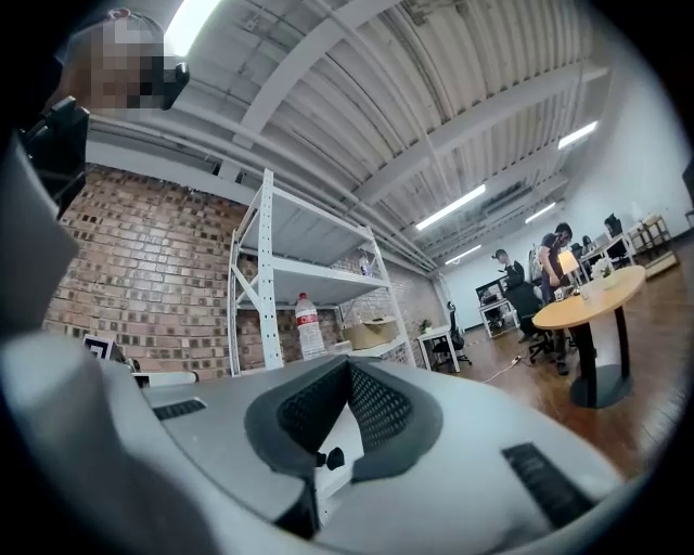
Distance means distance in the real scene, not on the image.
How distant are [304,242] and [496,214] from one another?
13.445ft

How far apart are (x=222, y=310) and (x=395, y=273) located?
313.7 cm

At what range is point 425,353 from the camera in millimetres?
2583

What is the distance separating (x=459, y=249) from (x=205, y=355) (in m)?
5.436

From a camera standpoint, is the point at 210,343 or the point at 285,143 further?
the point at 285,143

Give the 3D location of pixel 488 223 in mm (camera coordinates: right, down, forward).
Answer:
(3300, -1186, 3062)

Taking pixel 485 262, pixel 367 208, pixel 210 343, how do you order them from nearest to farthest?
pixel 210 343, pixel 367 208, pixel 485 262

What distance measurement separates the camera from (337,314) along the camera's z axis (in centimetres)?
155.8

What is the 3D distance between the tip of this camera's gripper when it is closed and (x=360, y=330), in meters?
0.783

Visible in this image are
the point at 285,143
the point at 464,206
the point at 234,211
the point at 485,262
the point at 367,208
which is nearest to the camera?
the point at 234,211

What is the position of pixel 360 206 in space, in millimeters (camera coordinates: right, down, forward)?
(159, -858, 1979)

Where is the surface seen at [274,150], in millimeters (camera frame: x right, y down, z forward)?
(-597, -1017, 1085)

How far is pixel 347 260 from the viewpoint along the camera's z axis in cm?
220.4

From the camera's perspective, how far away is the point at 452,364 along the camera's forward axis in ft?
8.276

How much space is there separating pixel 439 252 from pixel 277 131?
170.92 inches

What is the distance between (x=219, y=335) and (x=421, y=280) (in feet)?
16.211

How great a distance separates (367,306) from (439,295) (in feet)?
13.389

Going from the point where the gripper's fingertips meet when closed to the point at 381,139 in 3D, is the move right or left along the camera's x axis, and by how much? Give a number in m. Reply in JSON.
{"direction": "right", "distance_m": 0.386}

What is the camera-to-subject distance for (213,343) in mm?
746

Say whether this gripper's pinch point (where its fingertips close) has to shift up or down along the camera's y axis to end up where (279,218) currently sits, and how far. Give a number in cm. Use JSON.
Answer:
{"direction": "up", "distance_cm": 39.6}

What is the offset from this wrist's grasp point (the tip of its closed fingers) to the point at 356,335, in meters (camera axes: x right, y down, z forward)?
(0.052, 0.280, 0.750)

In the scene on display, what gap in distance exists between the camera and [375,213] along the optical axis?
7.117ft

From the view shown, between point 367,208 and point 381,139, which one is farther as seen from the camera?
point 367,208

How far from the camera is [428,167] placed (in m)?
1.959

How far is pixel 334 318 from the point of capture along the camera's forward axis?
1.538m

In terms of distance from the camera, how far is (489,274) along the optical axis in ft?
12.874

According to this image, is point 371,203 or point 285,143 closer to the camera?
point 285,143
